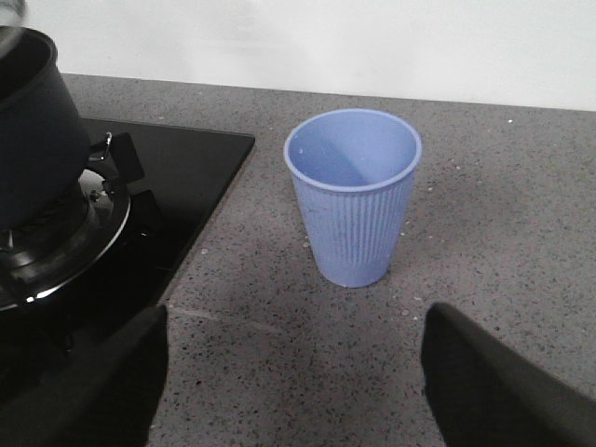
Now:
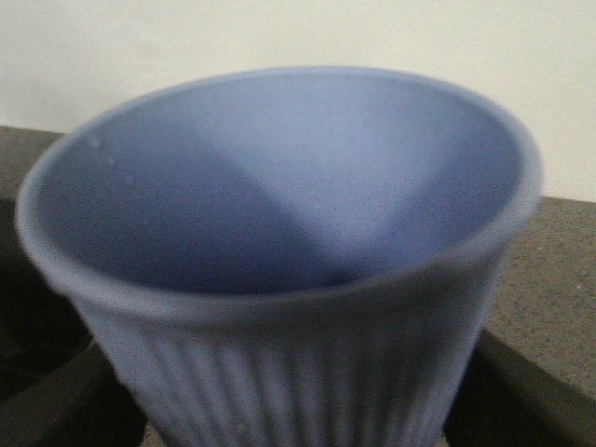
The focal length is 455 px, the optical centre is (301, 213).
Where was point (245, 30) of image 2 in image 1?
out of view
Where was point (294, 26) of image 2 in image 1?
out of view
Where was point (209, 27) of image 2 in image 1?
out of view
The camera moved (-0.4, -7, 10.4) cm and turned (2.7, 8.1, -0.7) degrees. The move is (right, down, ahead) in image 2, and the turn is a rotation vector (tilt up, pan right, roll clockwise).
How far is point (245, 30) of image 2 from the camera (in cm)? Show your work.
In image 1: out of view, so can't triangulate
Estimated depth ≈ 34.6 cm
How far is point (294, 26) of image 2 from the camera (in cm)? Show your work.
In image 1: out of view, so can't triangulate
Estimated depth ≈ 33.7 cm
